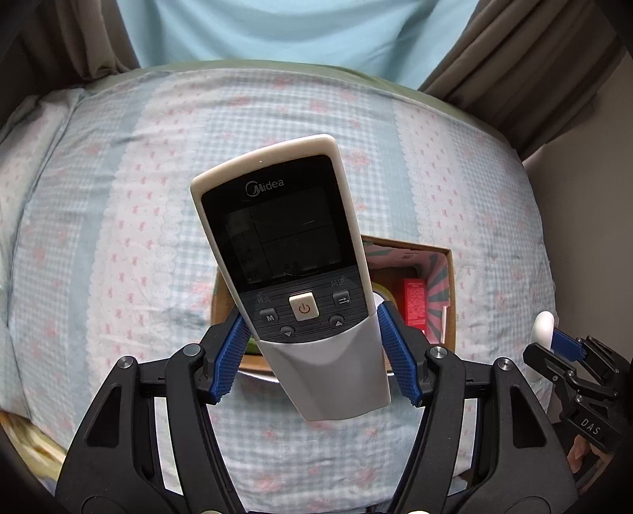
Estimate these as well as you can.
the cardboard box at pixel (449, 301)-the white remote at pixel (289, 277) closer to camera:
the white remote
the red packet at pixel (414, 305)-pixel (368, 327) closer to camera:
pixel (368, 327)
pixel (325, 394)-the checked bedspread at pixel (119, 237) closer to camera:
pixel (325, 394)
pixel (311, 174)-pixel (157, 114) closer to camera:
pixel (311, 174)
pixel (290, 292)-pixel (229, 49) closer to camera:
pixel (290, 292)
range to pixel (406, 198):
454 mm
